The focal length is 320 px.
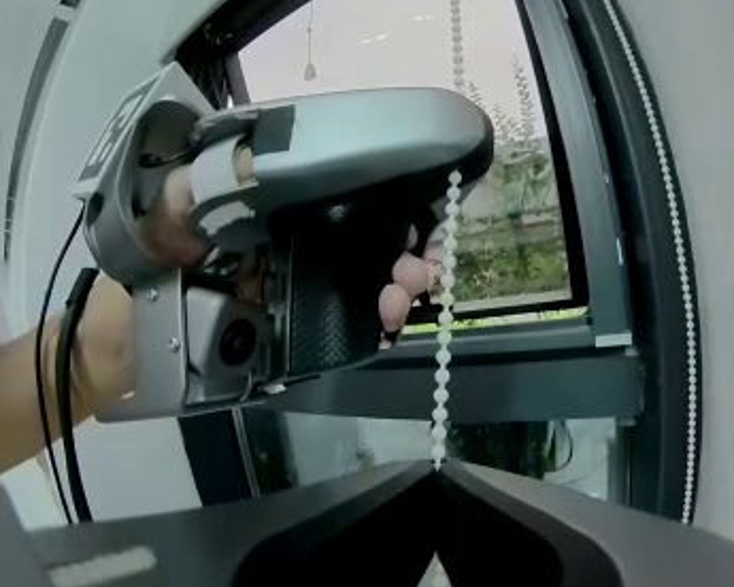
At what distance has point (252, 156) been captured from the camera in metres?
0.109

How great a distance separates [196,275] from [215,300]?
1.9cm

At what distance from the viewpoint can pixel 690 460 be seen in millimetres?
155

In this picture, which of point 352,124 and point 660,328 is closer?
point 352,124

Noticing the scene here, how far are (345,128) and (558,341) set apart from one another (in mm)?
258

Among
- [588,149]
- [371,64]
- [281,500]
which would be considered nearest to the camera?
[281,500]

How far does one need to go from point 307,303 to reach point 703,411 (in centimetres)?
29.3

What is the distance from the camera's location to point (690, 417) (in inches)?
6.24

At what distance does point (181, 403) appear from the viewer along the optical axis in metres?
0.112

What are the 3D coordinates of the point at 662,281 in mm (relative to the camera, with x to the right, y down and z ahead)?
(218, -12, 178)

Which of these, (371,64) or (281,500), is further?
(371,64)

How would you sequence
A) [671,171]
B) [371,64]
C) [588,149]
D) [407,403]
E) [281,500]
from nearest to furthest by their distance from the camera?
[281,500], [671,171], [588,149], [407,403], [371,64]

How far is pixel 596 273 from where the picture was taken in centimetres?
23.8

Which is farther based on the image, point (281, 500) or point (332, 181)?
point (332, 181)

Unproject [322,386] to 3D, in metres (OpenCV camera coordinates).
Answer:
(-0.060, 0.119, 0.416)

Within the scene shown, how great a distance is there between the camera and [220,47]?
68.6 centimetres

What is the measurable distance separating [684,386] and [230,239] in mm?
308

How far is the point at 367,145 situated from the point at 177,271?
81 mm

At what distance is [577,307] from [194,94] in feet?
2.054

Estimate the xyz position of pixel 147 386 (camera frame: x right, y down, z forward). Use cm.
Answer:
(-8.8, 3.5, 11.8)

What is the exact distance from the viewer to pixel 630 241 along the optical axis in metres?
0.226

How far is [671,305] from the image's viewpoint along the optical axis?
17.3 centimetres

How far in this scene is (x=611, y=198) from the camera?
22.8 cm
